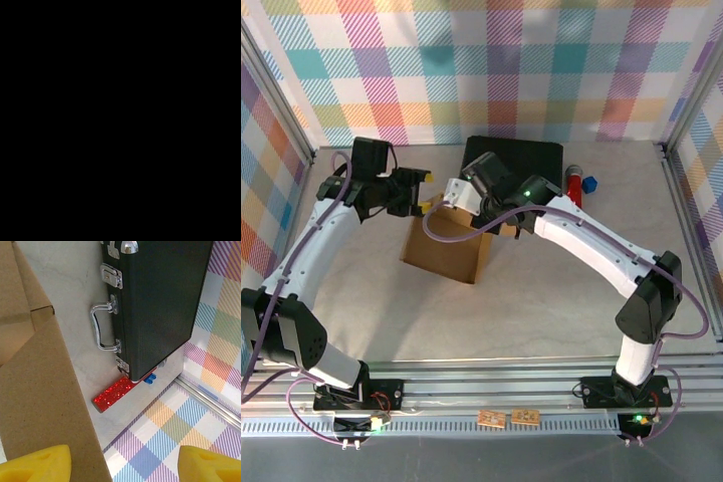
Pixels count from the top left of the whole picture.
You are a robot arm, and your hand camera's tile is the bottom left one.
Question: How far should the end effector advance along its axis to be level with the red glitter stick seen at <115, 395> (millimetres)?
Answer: 381 mm.

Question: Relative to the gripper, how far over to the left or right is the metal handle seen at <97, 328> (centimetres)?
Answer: 4.4 cm left.

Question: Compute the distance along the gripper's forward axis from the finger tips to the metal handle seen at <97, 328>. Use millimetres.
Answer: 309 mm.

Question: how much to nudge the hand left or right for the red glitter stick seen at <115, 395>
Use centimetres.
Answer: 1.7 cm left.

